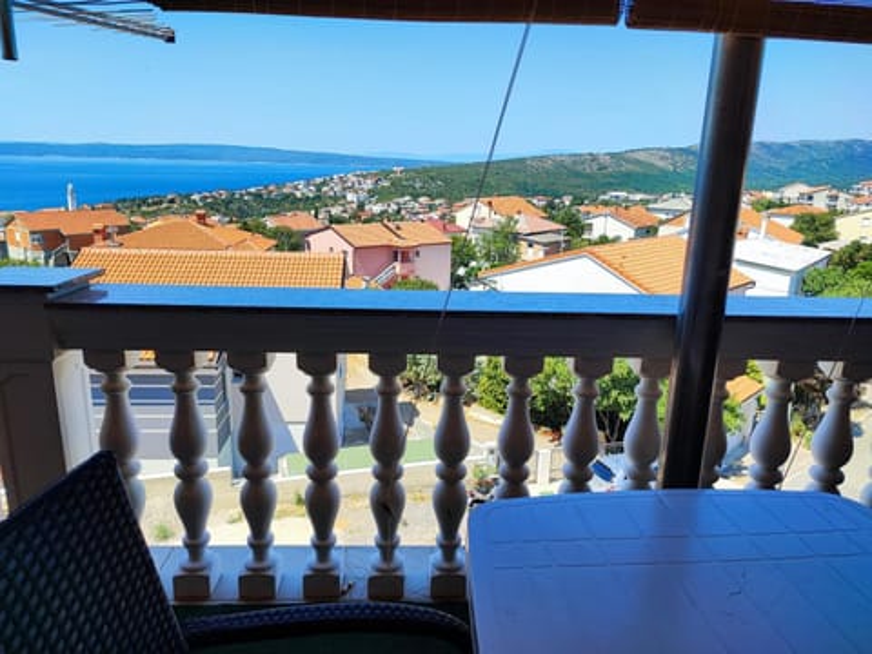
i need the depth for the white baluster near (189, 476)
2.11 metres.
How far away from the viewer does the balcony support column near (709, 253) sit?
1.89 metres.
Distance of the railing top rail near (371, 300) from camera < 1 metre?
No.
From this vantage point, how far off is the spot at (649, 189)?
2.07 metres.
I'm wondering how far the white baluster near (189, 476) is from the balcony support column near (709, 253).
1.52 metres.
